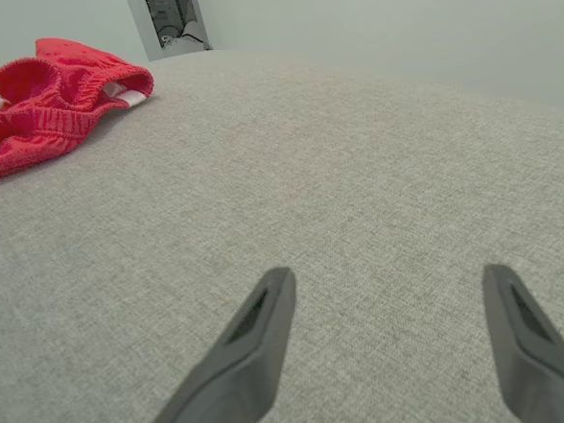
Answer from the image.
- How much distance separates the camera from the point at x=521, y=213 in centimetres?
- 19.5 cm
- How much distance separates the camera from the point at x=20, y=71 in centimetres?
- 37.3 cm
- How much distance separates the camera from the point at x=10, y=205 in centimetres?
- 30.1 cm
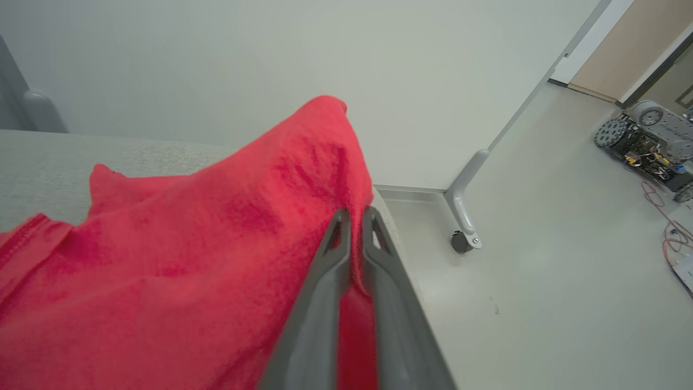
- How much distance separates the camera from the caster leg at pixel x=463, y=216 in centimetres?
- 77.7 cm
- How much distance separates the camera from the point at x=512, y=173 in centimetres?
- 124.9 cm
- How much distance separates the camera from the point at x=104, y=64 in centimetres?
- 43.5 cm
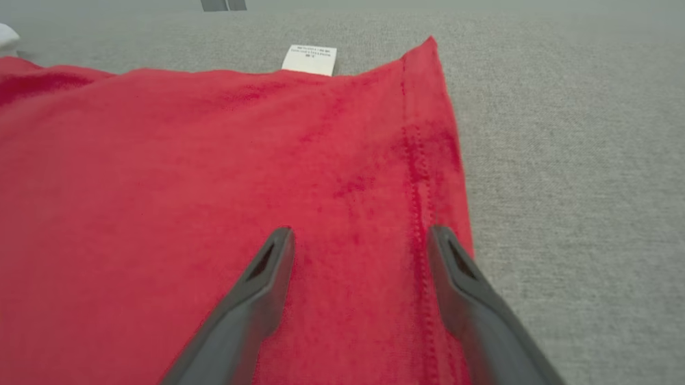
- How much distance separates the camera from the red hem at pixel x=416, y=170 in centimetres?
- 13.0 cm
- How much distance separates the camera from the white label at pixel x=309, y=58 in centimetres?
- 19.0 cm
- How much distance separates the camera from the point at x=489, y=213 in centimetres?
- 12.5 cm
